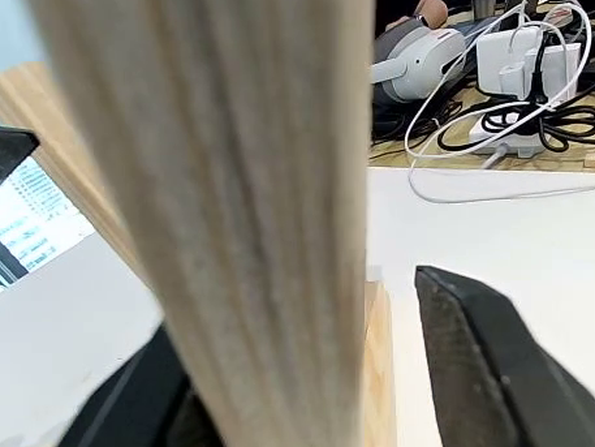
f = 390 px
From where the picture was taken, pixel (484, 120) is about 18.5 inches away.
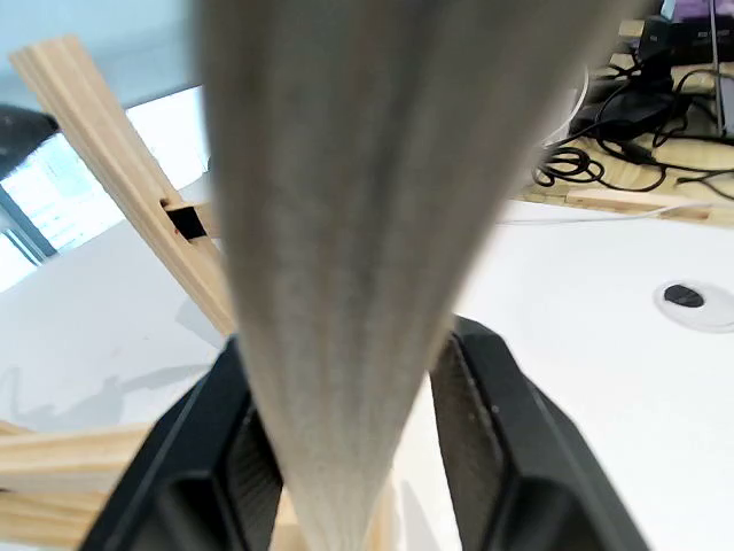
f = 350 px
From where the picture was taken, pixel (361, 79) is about 1.5 inches away.
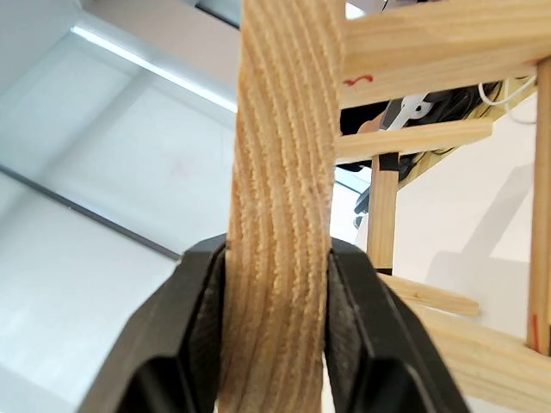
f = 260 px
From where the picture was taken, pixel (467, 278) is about 12.5 inches away.
